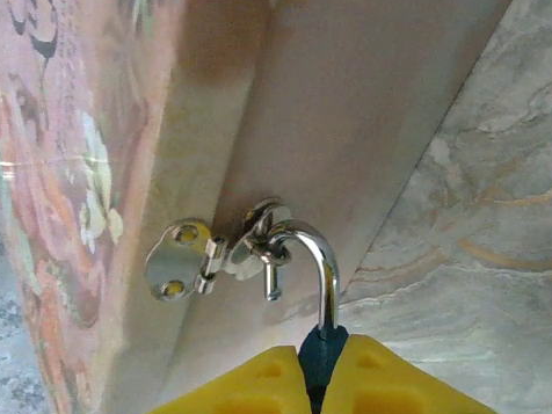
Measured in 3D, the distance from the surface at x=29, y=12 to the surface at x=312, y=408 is 13.4 cm.
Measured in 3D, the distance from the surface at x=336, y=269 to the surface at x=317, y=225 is 2.7 cm.
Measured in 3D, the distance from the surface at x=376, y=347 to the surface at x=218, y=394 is 3.1 cm.
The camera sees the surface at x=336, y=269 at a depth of 9.4 cm.
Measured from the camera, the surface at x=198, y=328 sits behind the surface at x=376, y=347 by 3.1 cm.
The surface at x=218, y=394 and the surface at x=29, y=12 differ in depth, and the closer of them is the surface at x=218, y=394.
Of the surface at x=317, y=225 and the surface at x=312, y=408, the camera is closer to the surface at x=312, y=408.
